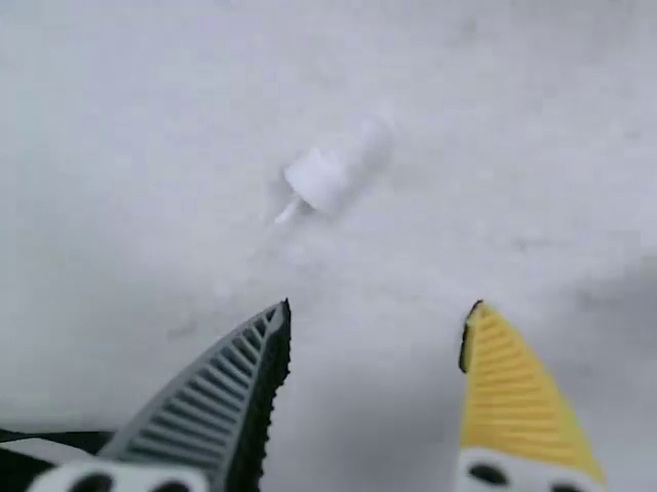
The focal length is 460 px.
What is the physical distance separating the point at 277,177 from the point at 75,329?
135 millimetres

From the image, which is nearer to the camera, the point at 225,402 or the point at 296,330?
the point at 225,402

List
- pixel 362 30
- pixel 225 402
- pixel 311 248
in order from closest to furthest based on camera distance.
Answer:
1. pixel 225 402
2. pixel 362 30
3. pixel 311 248

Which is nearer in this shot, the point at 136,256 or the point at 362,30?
the point at 362,30

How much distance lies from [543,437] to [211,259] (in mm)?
168

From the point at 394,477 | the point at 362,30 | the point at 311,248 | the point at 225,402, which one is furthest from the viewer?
the point at 394,477

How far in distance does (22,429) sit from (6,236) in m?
0.122

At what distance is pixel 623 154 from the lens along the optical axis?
0.629 feet

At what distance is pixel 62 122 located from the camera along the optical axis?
0.649 feet

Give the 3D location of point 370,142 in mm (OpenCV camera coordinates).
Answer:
(17, -44, 194)

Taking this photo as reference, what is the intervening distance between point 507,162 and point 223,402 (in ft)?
0.507

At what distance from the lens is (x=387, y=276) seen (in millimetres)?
218

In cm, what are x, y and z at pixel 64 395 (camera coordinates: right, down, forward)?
(-14.6, 8.1, 25.5)

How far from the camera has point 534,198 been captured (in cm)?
20.0

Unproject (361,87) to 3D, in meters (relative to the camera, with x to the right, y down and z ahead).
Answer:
(0.013, -0.064, 0.186)

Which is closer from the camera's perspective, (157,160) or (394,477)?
(157,160)

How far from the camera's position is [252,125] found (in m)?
0.194

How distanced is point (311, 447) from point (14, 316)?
171 millimetres

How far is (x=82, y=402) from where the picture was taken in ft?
0.840

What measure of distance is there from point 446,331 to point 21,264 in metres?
0.209

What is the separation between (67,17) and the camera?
182 millimetres

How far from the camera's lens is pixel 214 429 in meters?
0.088

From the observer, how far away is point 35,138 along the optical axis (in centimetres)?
20.1
